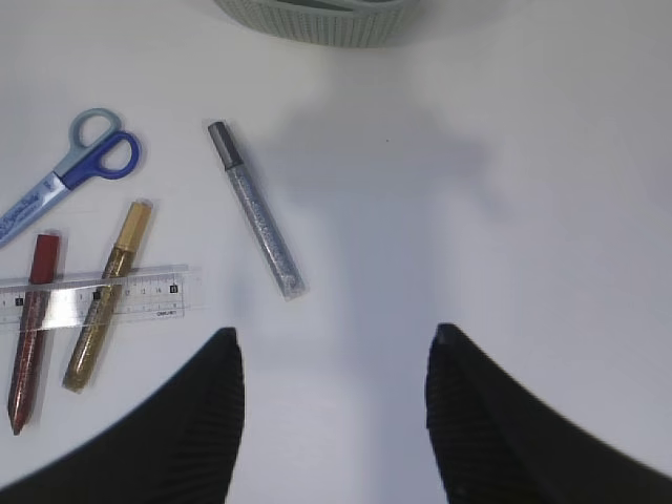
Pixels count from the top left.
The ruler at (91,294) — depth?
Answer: 0.34 metres or so.
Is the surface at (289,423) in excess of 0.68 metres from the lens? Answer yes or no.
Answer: no
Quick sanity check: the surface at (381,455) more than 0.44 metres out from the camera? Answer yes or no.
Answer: no
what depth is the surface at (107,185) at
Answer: About 0.36 metres from the camera.
